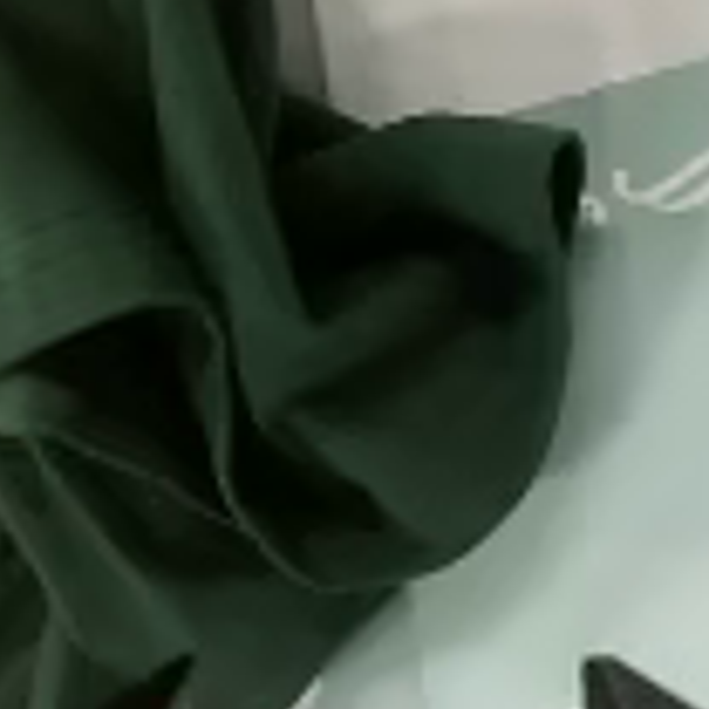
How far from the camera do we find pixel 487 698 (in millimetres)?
307

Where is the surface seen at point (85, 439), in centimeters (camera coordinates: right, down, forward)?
(-5.1, 1.6, 29.5)

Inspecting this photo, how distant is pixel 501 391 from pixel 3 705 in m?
0.19

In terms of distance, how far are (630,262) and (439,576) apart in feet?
0.26

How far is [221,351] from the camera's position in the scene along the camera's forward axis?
0.27m

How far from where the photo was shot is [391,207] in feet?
0.94

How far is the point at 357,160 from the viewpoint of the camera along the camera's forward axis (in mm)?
289

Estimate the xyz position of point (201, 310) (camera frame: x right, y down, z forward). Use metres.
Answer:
(-0.027, -0.008, 0.273)

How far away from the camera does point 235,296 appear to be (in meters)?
0.27

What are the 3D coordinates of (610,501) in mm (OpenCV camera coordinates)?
(46, 27, 282)

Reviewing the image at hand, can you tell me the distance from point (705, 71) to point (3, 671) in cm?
24.5

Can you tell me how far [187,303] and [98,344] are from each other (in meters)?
0.04

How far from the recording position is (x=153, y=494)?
32.2 cm

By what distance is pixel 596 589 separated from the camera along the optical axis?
28.7cm

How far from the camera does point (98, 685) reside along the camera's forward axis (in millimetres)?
367

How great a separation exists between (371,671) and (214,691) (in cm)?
3.3

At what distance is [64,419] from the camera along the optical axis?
0.30m

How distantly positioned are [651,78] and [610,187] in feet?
0.07
